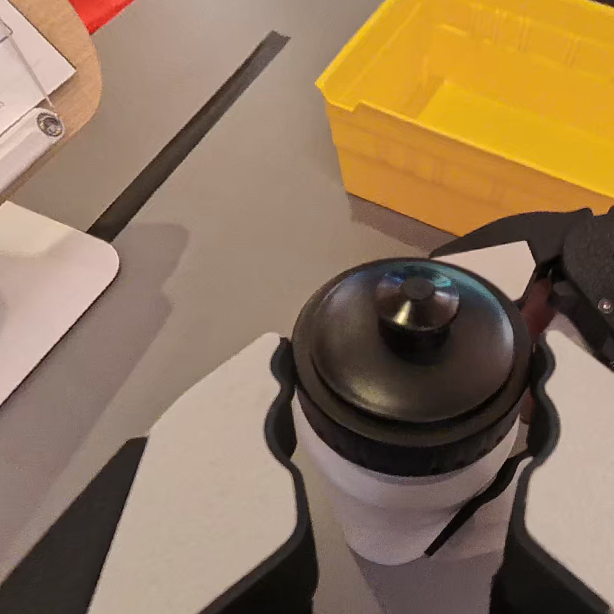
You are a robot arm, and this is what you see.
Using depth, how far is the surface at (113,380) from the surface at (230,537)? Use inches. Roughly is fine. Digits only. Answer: 13
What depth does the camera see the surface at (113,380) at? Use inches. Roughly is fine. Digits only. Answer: 15
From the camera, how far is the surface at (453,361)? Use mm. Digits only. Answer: 115
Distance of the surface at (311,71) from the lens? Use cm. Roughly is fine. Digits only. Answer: 55
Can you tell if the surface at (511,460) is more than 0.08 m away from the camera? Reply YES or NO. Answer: YES
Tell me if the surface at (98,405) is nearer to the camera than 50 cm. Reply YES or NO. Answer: YES
